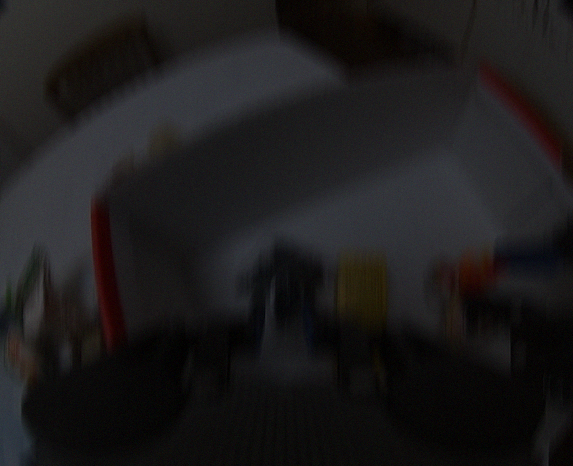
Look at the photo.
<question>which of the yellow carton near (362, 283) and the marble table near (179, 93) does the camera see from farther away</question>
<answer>marble table</answer>
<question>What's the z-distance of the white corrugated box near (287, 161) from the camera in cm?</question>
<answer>16</answer>
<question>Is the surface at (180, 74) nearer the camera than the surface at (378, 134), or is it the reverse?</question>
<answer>surface at (378, 134)</answer>
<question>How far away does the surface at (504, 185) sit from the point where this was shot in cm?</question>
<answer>16</answer>
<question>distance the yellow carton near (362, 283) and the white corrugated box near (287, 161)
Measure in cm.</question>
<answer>9</answer>
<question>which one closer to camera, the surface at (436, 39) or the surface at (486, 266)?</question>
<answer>surface at (486, 266)</answer>
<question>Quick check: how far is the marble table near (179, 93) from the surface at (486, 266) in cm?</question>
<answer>39</answer>
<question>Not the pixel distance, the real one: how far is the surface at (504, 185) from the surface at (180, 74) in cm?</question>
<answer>44</answer>
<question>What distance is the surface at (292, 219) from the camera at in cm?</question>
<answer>21</answer>
